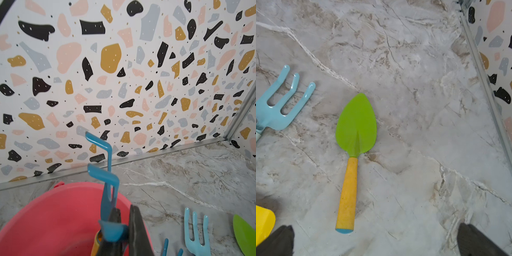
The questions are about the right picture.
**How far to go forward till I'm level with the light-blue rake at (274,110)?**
around 21.7 centimetres

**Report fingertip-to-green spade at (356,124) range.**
around 23.0 centimetres

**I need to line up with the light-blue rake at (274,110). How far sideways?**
17.6 centimetres left

